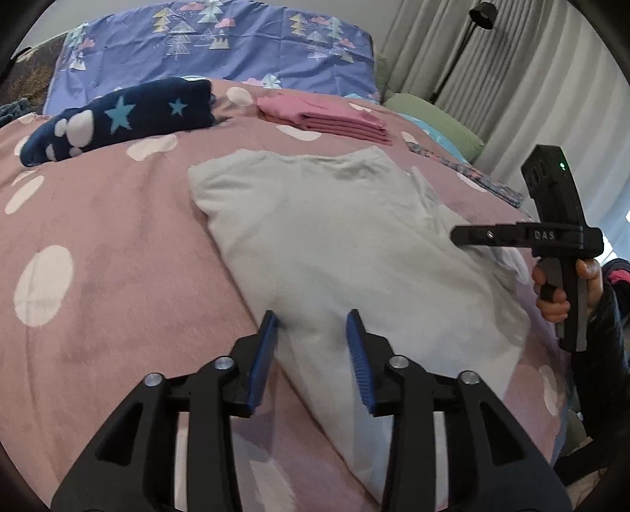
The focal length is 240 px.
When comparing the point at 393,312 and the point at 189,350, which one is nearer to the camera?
the point at 189,350

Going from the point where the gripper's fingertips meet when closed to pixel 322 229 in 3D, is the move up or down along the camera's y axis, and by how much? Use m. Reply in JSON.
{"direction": "up", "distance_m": 0.053}

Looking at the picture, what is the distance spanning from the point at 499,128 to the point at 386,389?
1291 mm

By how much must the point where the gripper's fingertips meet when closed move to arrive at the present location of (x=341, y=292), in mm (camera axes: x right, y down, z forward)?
(16, -15, 5)

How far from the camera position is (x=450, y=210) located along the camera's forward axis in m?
0.227

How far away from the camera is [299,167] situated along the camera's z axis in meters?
0.207

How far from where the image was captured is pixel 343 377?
108mm

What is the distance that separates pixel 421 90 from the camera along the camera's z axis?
1.047m

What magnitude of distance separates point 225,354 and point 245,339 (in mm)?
26

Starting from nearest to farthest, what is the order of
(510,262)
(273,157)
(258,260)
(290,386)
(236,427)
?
(236,427) → (290,386) → (258,260) → (273,157) → (510,262)

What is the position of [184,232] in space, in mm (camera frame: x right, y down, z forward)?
(-88, -17, 149)

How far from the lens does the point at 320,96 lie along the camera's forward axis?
25.95 inches

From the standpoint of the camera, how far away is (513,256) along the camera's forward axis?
0.814ft

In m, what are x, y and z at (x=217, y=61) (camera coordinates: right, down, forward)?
(-0.361, -0.737, 0.640)

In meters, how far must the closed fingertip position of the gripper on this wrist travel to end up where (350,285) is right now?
0.030

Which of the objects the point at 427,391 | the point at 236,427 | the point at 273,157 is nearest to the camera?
the point at 427,391

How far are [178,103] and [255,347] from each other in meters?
0.342

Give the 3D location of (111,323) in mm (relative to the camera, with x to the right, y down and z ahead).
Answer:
(-109, 36, 94)

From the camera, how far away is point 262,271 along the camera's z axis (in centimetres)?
13.0

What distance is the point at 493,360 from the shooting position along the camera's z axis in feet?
0.461

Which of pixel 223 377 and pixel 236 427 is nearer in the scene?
pixel 223 377

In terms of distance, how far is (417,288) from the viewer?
0.156 m

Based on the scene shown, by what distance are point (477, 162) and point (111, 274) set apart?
1354mm

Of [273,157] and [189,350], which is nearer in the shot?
[189,350]

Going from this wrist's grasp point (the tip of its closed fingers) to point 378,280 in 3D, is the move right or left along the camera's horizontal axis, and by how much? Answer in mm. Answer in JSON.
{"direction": "right", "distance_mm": 42}

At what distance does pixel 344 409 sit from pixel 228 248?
0.109 metres

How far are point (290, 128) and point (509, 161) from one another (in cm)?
111.6
